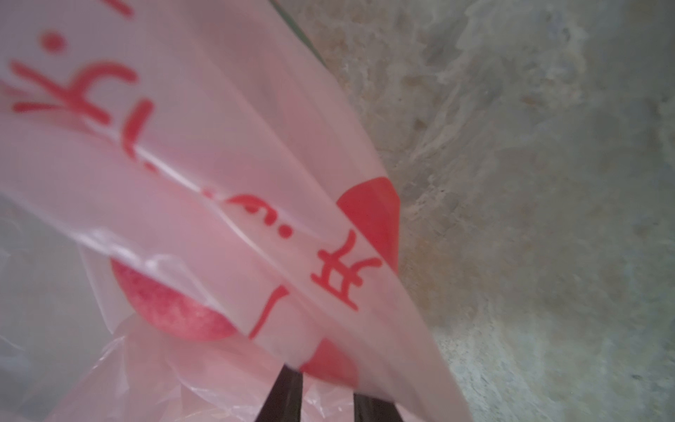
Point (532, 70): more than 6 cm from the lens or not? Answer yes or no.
yes
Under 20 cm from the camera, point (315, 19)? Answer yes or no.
yes
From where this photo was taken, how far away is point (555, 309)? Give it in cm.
10.2 cm
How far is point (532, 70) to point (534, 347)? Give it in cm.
11.0 cm
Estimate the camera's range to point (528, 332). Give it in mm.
107 mm
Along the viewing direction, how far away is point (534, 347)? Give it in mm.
107 mm
